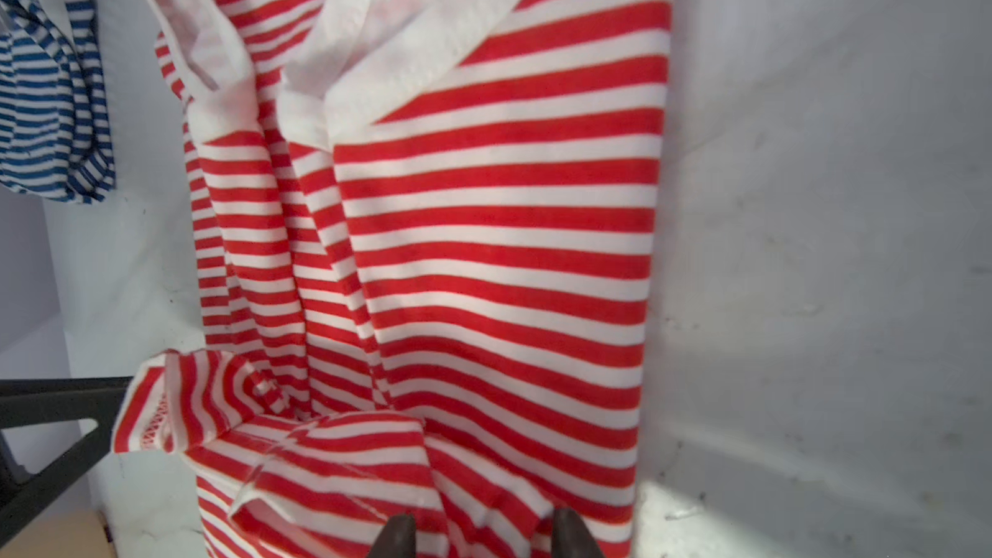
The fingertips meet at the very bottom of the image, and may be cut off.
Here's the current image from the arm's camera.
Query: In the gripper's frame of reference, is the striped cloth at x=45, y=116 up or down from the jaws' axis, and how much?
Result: up by 2.5 inches
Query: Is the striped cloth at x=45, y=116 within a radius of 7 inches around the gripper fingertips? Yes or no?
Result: no
